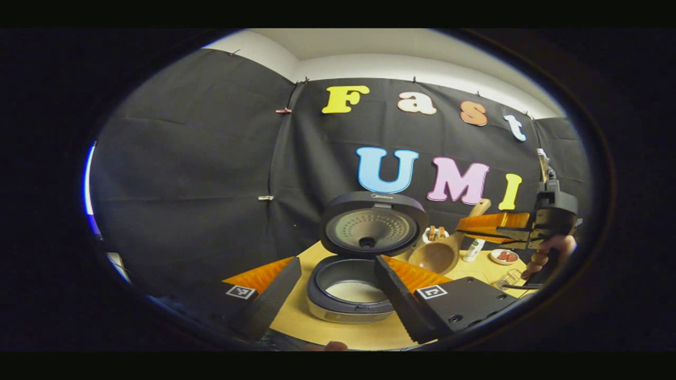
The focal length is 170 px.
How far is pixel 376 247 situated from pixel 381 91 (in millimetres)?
939

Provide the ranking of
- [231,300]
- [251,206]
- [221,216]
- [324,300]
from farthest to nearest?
[251,206] → [221,216] → [324,300] → [231,300]

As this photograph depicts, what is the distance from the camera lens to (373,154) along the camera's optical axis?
881 millimetres

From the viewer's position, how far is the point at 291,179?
40.19 inches

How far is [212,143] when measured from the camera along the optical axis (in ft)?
2.014

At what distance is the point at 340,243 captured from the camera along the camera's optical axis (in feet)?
1.382

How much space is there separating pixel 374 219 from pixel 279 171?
816mm

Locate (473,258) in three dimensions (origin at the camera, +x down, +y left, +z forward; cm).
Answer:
(36.5, -64.5, 54.6)

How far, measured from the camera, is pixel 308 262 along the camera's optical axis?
58.1cm

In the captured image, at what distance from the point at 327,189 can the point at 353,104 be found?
598mm

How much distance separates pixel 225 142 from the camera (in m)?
0.680

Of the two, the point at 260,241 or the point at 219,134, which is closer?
the point at 219,134

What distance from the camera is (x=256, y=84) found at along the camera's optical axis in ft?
2.324

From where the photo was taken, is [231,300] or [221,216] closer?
[231,300]

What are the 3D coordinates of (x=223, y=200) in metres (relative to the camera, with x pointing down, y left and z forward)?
(0.055, 0.600, 0.734)

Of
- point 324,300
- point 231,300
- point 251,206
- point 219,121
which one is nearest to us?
point 231,300

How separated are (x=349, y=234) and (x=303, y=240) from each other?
763 mm

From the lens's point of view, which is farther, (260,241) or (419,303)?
(260,241)

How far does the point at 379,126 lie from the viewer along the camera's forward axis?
2.788 ft

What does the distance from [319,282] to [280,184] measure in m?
0.822

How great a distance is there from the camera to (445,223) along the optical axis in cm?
78.3

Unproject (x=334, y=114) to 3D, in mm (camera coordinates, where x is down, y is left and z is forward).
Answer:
(-510, 25, 898)

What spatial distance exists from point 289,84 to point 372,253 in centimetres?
123.6
